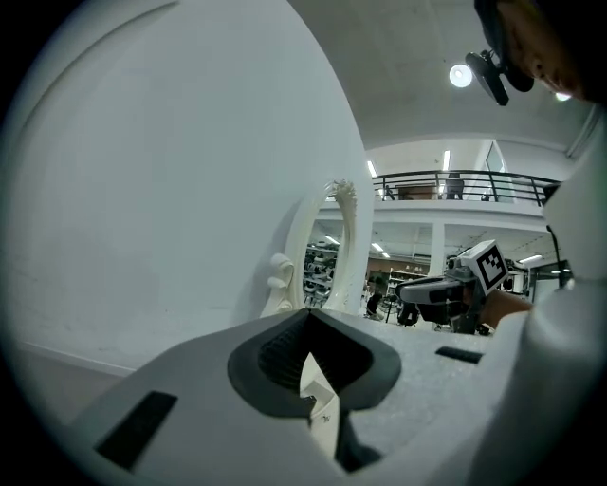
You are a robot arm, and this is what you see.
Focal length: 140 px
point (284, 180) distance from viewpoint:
0.46 meters
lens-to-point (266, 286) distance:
0.43 meters
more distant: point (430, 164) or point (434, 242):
point (430, 164)
